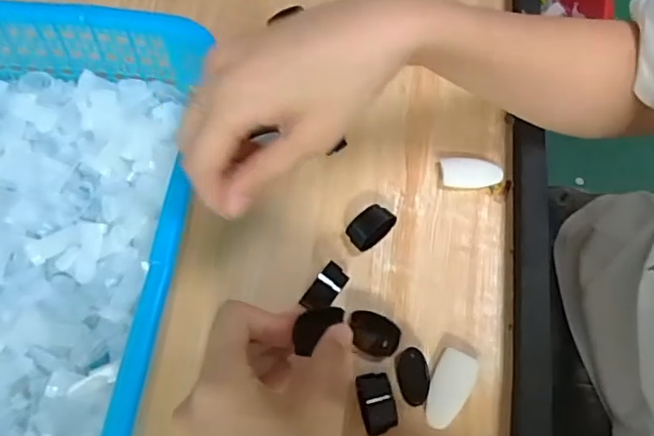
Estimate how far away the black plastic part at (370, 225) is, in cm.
38.9
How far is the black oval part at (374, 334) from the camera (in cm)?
35.5
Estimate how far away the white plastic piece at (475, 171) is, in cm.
41.2
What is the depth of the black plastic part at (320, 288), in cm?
37.1
